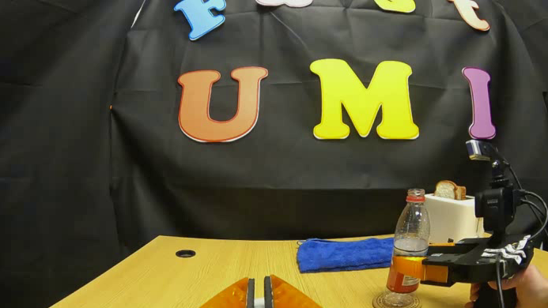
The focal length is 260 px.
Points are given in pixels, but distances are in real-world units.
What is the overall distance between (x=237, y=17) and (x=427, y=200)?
93.7 centimetres

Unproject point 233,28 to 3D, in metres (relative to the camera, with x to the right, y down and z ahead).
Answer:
(-0.139, -0.519, 0.794)

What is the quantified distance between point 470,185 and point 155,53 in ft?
4.030

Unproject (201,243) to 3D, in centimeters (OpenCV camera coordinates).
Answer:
(-19.9, 27.7, 62.2)

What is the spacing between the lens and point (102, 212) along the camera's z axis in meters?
0.637

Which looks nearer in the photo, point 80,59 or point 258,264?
point 258,264

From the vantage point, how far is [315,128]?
27.85 inches

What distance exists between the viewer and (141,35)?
0.805 m

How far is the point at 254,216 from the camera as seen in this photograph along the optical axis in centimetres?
68.4

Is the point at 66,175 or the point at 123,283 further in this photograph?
the point at 66,175

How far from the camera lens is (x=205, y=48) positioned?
0.798 meters

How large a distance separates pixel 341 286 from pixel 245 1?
1066mm

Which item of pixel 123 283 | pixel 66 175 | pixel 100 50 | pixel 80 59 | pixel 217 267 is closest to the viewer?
pixel 123 283

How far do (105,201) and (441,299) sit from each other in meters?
0.925

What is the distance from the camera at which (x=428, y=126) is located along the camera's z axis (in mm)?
663

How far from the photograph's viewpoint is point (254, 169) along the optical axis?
69.6 centimetres

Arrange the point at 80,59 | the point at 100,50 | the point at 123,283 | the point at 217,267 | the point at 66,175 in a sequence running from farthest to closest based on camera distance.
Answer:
the point at 100,50
the point at 80,59
the point at 66,175
the point at 217,267
the point at 123,283

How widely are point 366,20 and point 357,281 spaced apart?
894mm

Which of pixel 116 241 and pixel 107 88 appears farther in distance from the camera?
pixel 107 88

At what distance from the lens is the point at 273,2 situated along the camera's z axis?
2.555 feet

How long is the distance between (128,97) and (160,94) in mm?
121

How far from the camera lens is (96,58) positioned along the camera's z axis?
65.8 cm

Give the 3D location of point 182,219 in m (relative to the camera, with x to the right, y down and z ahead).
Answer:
(-0.282, 0.225, 0.708)
